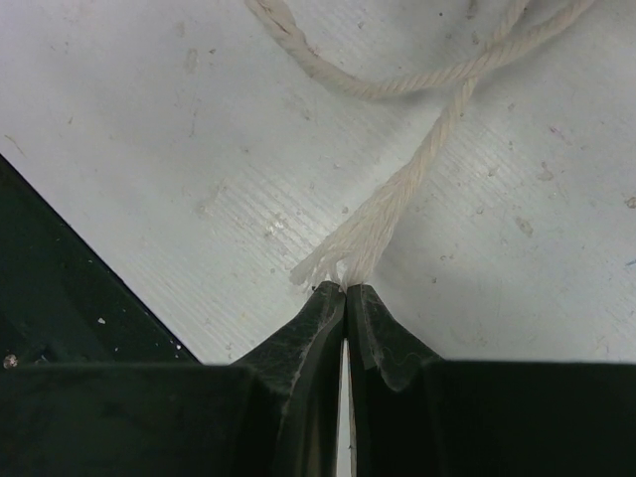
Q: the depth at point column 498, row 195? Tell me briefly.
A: About 18 centimeters.
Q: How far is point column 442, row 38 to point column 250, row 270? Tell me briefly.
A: Around 14 centimeters, point to point.
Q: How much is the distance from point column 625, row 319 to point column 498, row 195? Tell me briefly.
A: Just about 8 centimeters.
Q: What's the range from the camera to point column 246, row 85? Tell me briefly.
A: About 21 centimeters from the camera.
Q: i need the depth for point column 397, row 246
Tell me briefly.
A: It's about 20 centimeters away.
